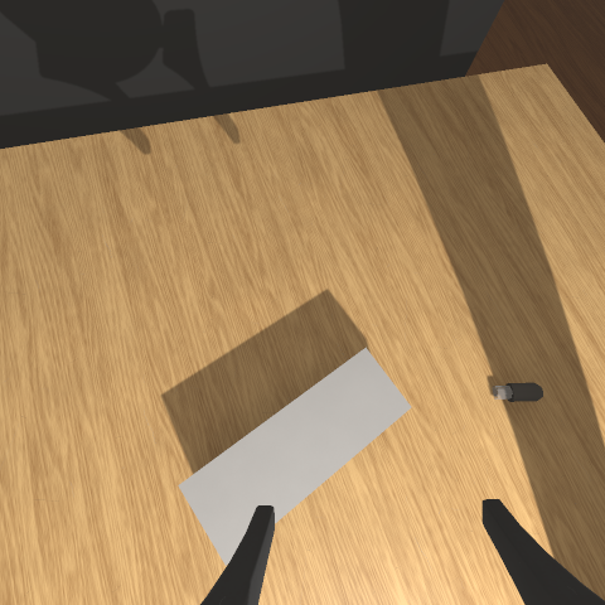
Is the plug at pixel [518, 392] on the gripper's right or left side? right
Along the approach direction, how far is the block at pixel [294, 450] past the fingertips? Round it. 15 cm
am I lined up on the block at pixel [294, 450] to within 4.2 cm no
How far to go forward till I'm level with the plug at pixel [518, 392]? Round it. 24 cm
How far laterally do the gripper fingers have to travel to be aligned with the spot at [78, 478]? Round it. 21 cm to the left
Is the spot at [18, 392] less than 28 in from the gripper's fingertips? yes
